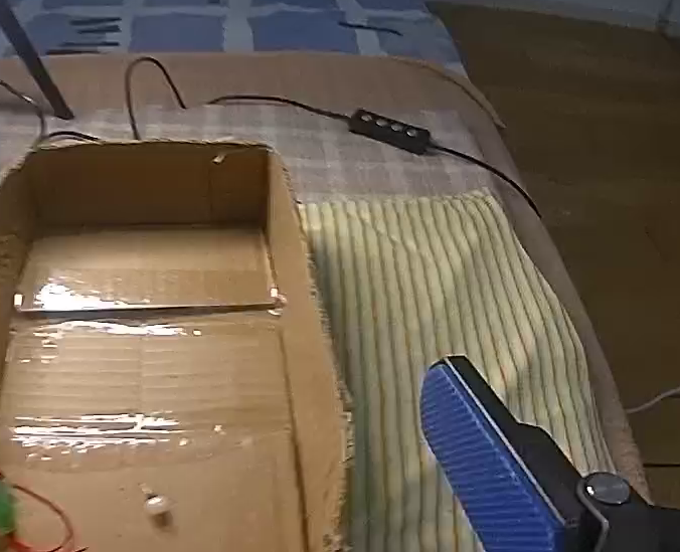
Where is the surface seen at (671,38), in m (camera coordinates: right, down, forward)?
(1.177, -0.719, 1.784)

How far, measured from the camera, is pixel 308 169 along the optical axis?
46.9cm

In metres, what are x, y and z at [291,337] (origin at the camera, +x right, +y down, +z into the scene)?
(-0.026, 0.033, 0.335)

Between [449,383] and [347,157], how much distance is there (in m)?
0.394

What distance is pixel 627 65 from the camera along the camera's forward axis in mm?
1556

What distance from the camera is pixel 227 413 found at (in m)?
0.309

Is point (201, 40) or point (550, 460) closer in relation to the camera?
point (550, 460)

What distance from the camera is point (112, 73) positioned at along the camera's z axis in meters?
0.547

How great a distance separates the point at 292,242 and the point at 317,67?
1.053 feet

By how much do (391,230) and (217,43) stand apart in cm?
36.1

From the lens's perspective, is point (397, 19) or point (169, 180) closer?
point (169, 180)

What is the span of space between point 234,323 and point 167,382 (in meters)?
0.055

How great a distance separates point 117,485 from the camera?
0.883 feet

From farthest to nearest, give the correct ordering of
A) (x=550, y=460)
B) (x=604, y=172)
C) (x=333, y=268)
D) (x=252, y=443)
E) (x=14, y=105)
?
(x=604, y=172), (x=14, y=105), (x=333, y=268), (x=252, y=443), (x=550, y=460)

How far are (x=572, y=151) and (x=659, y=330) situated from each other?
467 millimetres

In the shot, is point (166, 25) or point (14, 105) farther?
point (166, 25)

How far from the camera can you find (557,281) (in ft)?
1.435

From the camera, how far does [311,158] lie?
0.480 m

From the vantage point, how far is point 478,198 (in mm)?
453

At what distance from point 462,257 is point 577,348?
99 mm

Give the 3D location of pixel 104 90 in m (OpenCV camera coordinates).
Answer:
(-0.215, -0.170, 0.522)

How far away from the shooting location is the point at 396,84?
592 millimetres

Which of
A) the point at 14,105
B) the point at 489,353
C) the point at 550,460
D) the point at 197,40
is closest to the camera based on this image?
the point at 550,460
